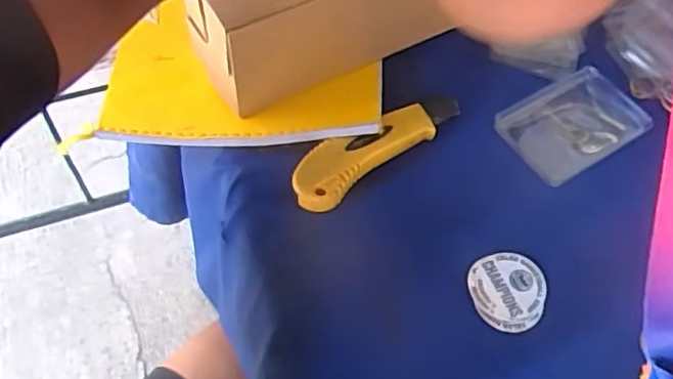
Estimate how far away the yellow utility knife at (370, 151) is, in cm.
44.7
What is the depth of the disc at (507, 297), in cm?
40.0
